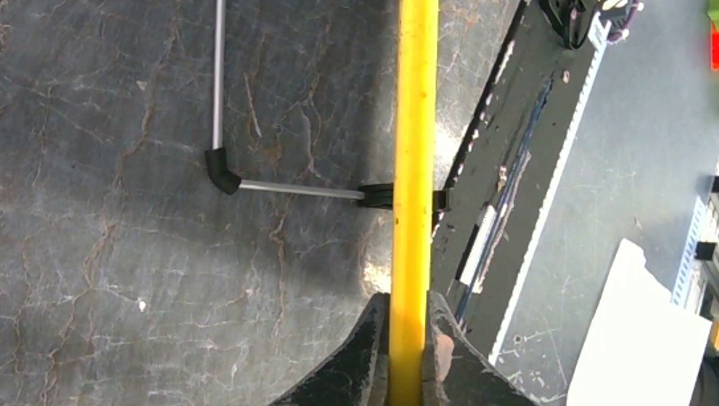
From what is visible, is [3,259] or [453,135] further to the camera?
[453,135]

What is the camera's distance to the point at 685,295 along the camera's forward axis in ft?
2.50

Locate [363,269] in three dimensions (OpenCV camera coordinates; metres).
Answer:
(0.003, 0.044, 0.381)

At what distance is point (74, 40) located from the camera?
0.880 ft

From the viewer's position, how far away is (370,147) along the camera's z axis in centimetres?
38.1

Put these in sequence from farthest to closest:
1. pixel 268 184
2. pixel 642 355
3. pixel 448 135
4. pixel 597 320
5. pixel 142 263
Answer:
pixel 642 355 > pixel 597 320 > pixel 448 135 > pixel 268 184 > pixel 142 263

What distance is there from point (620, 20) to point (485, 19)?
0.746ft

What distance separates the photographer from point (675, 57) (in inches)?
27.68

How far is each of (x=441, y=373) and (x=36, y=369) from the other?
9.24 inches

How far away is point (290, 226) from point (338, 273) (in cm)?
4.7

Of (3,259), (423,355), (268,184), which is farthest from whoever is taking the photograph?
(268,184)

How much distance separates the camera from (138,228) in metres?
0.29

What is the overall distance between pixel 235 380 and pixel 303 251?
8.3cm

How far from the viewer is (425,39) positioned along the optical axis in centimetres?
10.2

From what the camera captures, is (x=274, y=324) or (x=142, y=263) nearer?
(x=142, y=263)

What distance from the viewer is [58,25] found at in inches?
10.40

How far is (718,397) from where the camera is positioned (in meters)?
0.95

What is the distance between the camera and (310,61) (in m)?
0.35

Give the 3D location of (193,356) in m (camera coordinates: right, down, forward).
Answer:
(-0.087, 0.081, 0.307)

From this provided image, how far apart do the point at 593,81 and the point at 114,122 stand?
46.3cm

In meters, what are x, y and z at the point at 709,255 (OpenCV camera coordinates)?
(0.503, 0.075, 0.775)

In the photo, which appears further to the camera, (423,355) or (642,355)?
(642,355)

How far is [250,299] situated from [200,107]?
108mm
